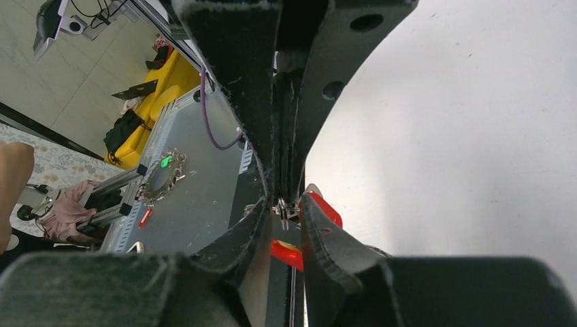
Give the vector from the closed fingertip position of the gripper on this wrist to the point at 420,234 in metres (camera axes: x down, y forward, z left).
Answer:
(0.058, 0.176, -0.148)

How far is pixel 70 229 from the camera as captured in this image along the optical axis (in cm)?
85.6

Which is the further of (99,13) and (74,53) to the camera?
(74,53)

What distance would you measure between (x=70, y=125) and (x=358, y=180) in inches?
107.33

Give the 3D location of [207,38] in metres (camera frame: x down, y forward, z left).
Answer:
(-0.030, 0.069, 0.019)

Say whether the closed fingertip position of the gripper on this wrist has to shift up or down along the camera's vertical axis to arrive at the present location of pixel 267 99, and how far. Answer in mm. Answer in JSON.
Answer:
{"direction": "up", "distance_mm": 40}

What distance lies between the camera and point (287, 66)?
90 mm

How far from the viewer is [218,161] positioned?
0.644 metres

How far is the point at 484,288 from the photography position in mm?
31

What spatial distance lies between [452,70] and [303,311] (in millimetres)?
387

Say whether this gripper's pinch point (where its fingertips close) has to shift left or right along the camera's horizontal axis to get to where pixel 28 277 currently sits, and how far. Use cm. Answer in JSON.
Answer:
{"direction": "left", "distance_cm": 2.7}

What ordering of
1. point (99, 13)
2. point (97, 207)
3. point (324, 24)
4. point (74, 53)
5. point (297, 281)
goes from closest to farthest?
point (324, 24) < point (297, 281) < point (99, 13) < point (97, 207) < point (74, 53)

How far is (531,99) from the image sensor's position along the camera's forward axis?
1.098 ft

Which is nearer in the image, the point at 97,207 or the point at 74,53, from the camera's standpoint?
the point at 97,207

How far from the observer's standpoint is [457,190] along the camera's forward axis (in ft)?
1.075

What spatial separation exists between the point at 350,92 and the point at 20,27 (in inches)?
112.87

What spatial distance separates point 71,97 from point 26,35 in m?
0.505

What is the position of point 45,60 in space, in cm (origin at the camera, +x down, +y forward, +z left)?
(-83.4, 229.6, 191.8)

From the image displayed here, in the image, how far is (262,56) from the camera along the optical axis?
0.078 m

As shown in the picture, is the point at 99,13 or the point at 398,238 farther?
the point at 99,13

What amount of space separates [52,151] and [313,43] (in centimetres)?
272.4

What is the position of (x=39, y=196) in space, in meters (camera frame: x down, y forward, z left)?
(0.090, 0.862, 0.741)

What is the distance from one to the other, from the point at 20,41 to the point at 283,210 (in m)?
3.012

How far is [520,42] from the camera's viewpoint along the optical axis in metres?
0.379

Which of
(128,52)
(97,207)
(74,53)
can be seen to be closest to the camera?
(97,207)

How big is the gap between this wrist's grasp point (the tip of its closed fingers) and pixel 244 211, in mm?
369

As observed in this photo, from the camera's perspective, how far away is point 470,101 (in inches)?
14.81
